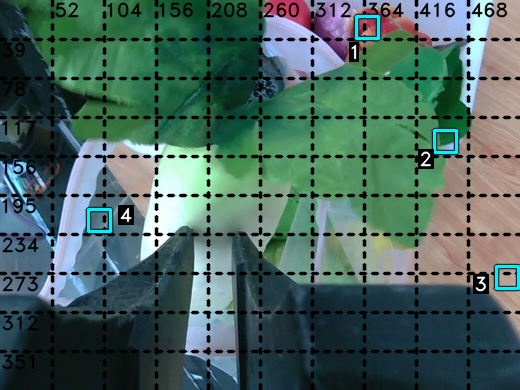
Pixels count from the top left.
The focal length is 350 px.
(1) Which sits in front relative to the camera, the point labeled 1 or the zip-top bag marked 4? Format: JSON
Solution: {"result": "point labeled 1"}
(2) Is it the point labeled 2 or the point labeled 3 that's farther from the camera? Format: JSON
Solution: {"result": "point labeled 3"}
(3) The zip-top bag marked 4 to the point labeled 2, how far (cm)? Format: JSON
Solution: {"result_cm": 43.6}
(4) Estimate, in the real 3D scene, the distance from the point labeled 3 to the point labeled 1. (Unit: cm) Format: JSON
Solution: {"result_cm": 29.5}
